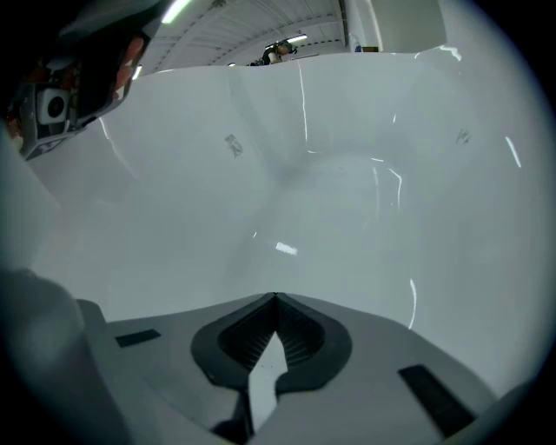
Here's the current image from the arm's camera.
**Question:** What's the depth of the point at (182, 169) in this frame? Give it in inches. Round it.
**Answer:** Around 9 inches

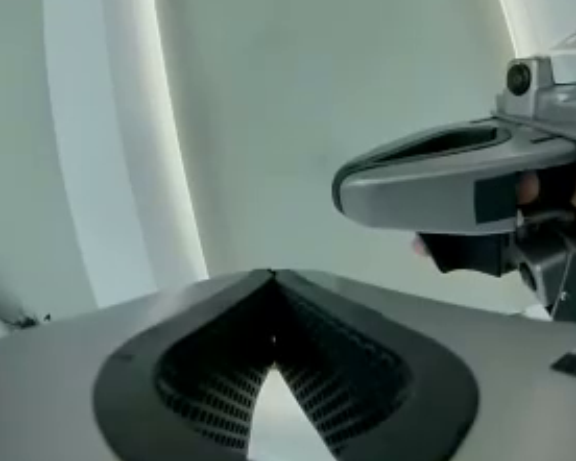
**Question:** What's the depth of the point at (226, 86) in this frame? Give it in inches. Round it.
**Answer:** Around 25 inches

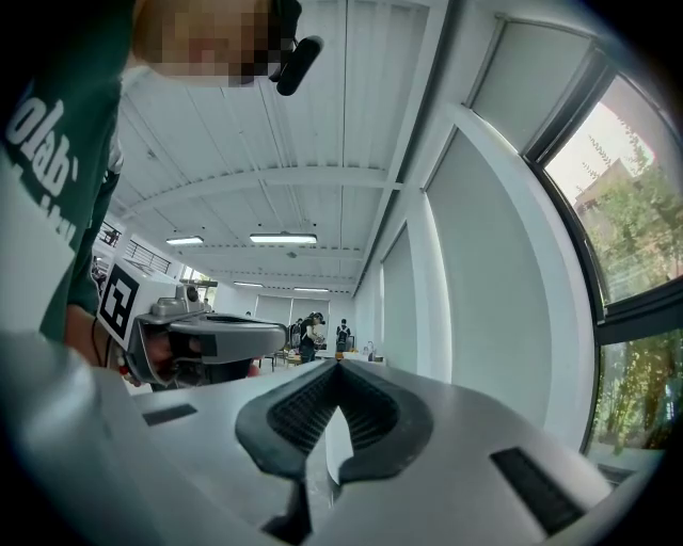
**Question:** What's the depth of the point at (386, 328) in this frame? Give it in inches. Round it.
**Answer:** Around 98 inches

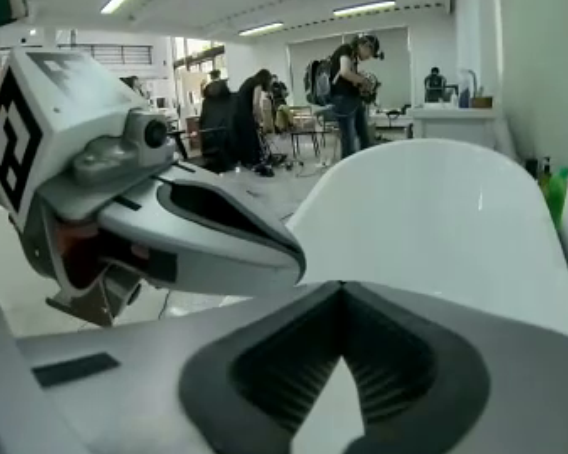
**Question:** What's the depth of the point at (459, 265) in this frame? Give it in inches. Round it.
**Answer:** Around 32 inches

